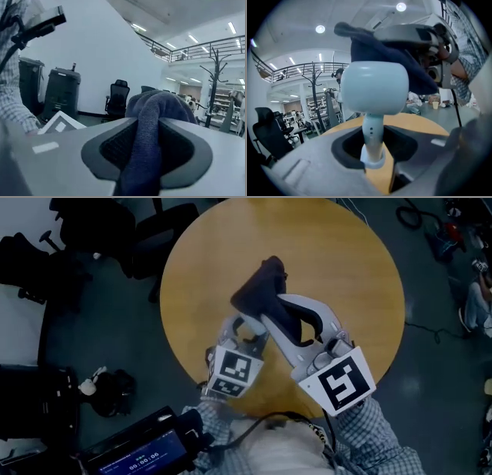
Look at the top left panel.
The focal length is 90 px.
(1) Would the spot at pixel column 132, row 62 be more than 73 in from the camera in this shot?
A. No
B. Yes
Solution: B.
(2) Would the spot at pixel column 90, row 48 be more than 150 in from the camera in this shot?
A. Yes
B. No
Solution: B.
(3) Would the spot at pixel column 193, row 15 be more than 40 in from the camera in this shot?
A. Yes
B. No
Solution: A.
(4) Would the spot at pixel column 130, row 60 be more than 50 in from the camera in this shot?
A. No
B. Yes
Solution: B.
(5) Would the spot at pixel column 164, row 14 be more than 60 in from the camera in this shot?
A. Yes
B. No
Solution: A.
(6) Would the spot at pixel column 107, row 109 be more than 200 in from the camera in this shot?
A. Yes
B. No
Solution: B.
